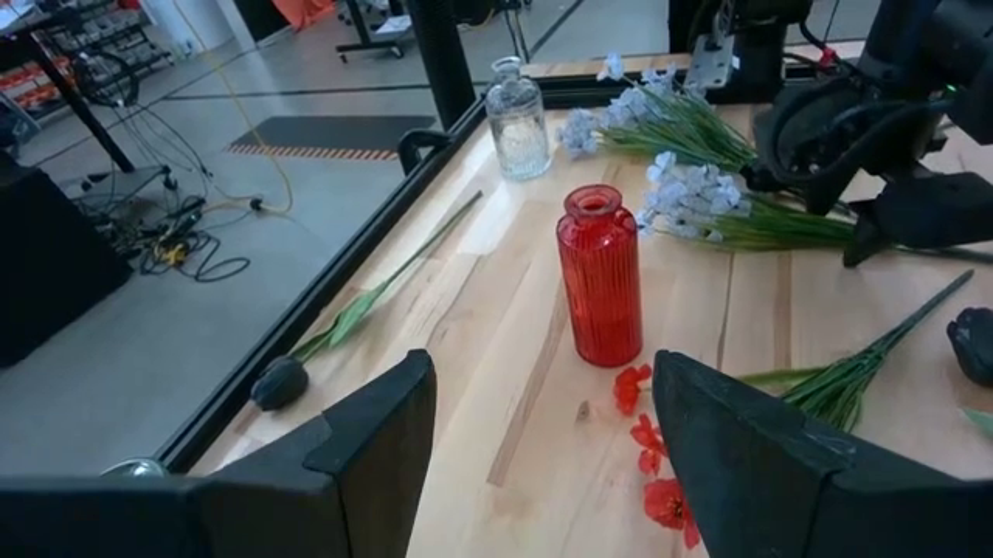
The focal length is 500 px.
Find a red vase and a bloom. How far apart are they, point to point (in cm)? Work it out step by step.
Red vase: pixel (598, 230), depth ≈ 30.3 cm
Bloom: pixel (667, 510), depth ≈ 25.1 cm
Difference across the image ≈ 14.8 cm
Depth difference = 30.3 - 25.1 = 5.2 cm
Straight-line distance = √(difference across the image² + depth difference²) = √(14.8² + 5.2²) = 15.7 cm
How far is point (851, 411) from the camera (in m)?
0.299
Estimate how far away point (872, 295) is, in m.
0.369
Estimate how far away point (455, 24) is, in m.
1.490
